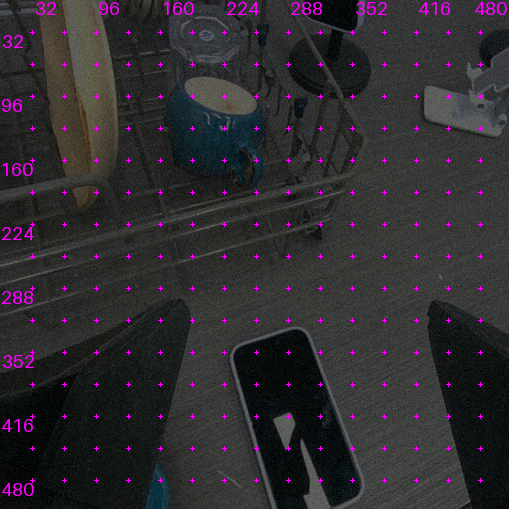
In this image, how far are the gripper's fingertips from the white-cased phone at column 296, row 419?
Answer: Around 22.9 cm
